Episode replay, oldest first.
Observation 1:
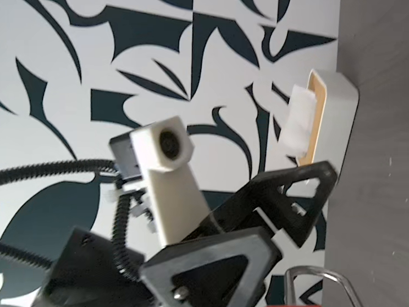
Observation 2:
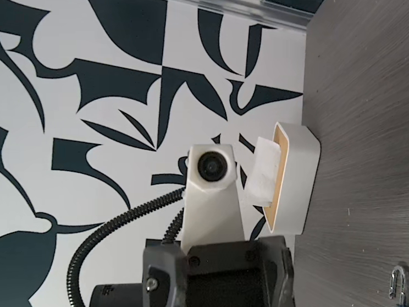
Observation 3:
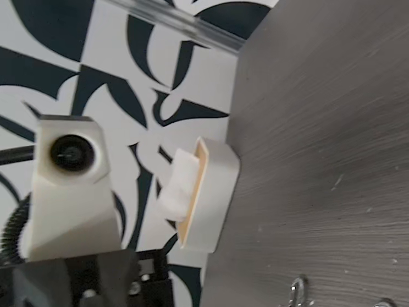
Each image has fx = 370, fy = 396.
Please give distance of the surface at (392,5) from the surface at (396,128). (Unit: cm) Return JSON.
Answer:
{"estimate_cm": 12.3}
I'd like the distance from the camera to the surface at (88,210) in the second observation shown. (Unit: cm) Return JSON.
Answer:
{"estimate_cm": 77.2}
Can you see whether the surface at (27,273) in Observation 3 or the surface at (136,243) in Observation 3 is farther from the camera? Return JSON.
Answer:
{"estimate": "surface at (136,243) in Observation 3"}
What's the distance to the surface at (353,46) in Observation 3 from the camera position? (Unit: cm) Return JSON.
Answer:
{"estimate_cm": 38.6}
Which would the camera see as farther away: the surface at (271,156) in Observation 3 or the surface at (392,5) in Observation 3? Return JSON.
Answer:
{"estimate": "surface at (271,156) in Observation 3"}
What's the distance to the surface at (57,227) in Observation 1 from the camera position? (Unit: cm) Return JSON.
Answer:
{"estimate_cm": 77.0}
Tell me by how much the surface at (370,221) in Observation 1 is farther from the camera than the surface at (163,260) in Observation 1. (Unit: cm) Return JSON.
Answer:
{"estimate_cm": 30.7}
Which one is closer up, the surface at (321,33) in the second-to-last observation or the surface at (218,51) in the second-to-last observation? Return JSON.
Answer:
{"estimate": "surface at (321,33) in the second-to-last observation"}
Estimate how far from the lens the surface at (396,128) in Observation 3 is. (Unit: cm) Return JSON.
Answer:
{"estimate_cm": 28.7}
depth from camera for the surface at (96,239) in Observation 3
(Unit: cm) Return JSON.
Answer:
{"estimate_cm": 24.3}
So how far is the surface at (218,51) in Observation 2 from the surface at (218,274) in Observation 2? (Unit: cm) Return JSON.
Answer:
{"estimate_cm": 64.5}
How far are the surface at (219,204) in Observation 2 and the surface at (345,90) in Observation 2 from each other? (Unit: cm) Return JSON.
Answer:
{"estimate_cm": 35.8}
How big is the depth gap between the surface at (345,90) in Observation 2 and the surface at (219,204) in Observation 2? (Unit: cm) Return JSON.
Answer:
{"estimate_cm": 26.5}
